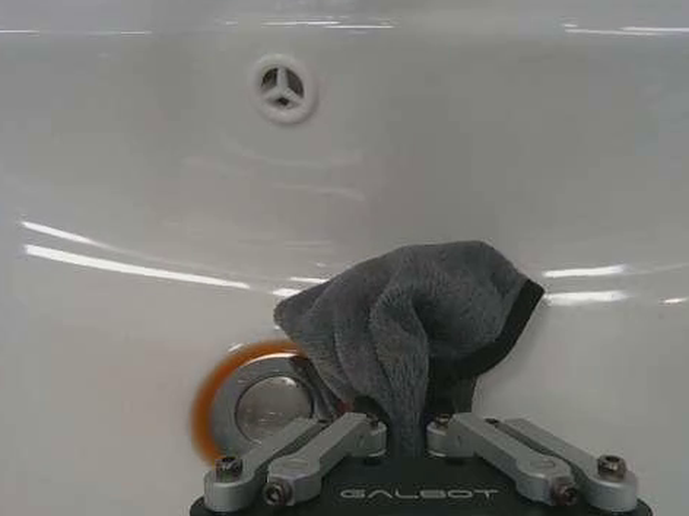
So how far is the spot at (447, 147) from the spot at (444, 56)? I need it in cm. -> 3.7 cm
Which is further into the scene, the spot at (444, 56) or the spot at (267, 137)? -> the spot at (267, 137)
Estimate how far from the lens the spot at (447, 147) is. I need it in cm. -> 24.0 cm
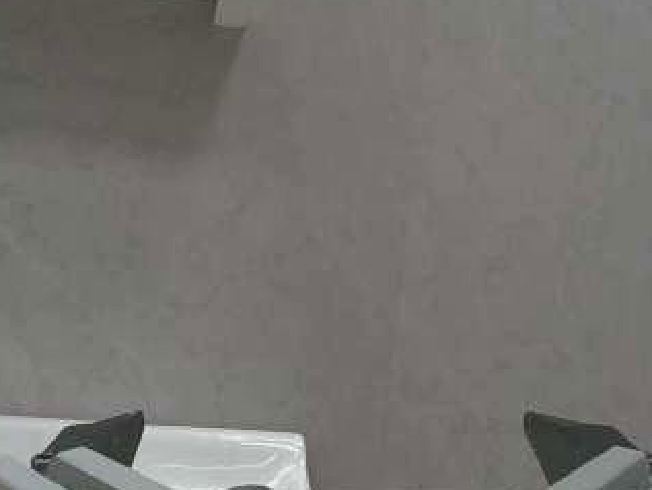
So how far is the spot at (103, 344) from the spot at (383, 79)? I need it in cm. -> 35.1 cm
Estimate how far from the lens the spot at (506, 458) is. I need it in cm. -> 78.8 cm
